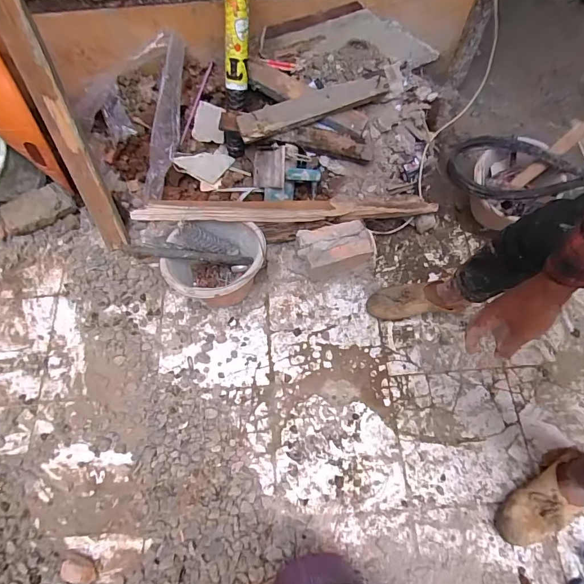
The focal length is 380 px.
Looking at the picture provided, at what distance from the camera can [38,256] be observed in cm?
120.4

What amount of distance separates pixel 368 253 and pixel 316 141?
1.157ft

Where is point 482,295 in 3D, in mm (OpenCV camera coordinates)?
(431, 7, 843)

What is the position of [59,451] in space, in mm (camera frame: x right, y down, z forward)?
(-589, 404, 956)

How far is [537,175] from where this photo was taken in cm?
106.0

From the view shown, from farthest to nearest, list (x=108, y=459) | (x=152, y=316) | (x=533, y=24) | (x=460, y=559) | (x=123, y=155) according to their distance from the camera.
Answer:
(x=533, y=24), (x=123, y=155), (x=152, y=316), (x=108, y=459), (x=460, y=559)

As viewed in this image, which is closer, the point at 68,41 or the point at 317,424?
the point at 317,424

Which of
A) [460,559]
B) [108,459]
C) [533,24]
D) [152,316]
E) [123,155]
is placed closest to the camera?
[460,559]

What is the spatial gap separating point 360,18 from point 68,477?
145.3cm

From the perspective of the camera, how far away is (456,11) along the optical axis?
1.111m

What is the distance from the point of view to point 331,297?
3.580ft

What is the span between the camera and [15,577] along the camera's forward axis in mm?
838

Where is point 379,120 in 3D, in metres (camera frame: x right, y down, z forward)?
(0.267, -0.520, 1.148)

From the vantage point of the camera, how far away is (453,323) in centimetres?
104.2

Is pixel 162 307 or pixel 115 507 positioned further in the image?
pixel 162 307

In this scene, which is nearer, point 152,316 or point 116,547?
point 116,547

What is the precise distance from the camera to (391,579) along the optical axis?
809mm

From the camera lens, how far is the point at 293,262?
112.3 centimetres

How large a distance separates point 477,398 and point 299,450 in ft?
1.567

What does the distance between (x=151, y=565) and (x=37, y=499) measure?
1.108 feet

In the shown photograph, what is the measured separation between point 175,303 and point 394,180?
0.776 metres

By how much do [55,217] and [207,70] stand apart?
2.171ft

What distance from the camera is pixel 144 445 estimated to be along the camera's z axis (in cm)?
93.0
